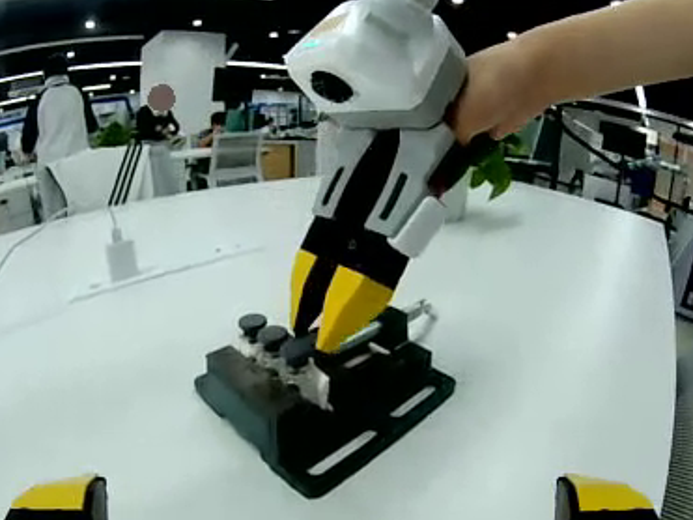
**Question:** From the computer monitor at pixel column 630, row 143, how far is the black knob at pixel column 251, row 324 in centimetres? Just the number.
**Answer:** 536.1

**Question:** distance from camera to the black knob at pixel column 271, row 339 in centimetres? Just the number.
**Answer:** 23.2

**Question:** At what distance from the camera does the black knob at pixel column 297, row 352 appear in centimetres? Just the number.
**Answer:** 22.0

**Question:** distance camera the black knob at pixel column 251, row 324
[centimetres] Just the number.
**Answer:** 24.5

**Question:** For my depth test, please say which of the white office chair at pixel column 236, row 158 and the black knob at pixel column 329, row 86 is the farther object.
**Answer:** white office chair

